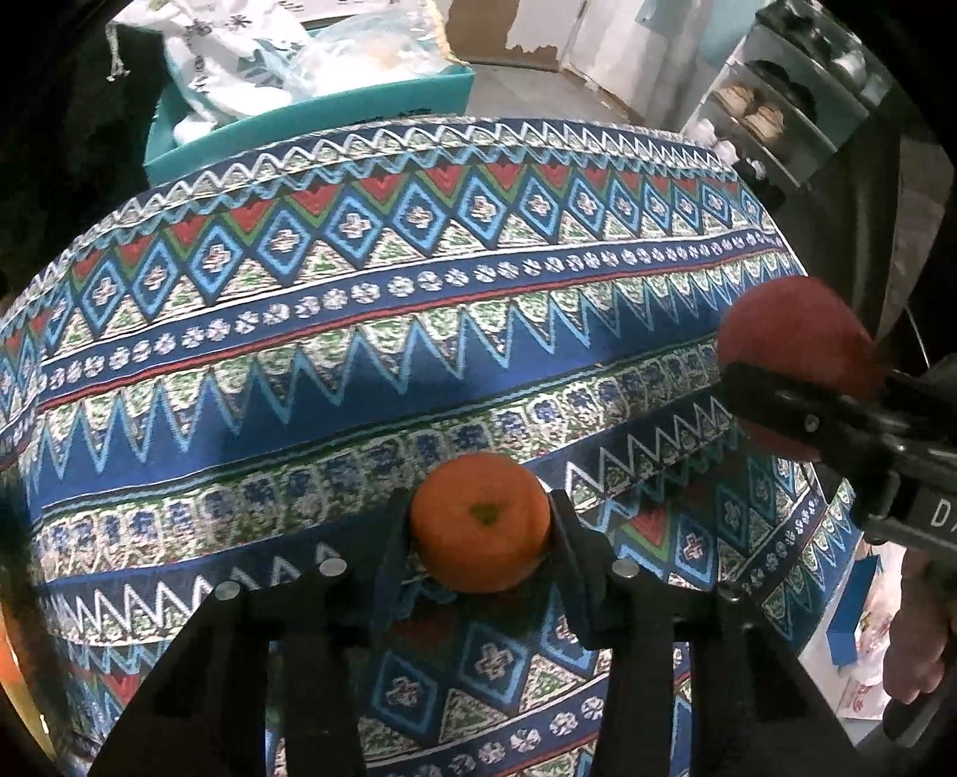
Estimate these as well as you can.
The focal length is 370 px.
farther from viewpoint the blue patterned cloth vs the teal crate at (x=443, y=92) ... The teal crate
the orange at (x=479, y=516) - width ... 1.6 inches
distance between the teal crate at (x=443, y=92) and the blue patterned cloth at (x=307, y=322) ... 12.9 inches
